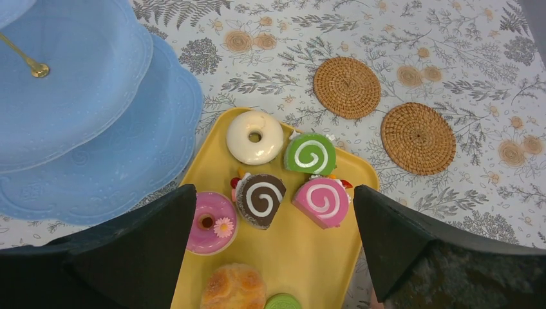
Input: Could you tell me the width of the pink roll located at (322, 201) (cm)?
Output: 5.7 cm
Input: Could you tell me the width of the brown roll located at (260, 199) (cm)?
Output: 5.1 cm
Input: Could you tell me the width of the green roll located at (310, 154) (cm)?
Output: 5.7 cm
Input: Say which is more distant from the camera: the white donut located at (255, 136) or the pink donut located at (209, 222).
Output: the white donut
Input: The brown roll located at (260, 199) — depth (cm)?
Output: 30.3 cm
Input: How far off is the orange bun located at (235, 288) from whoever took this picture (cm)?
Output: 27.1 cm
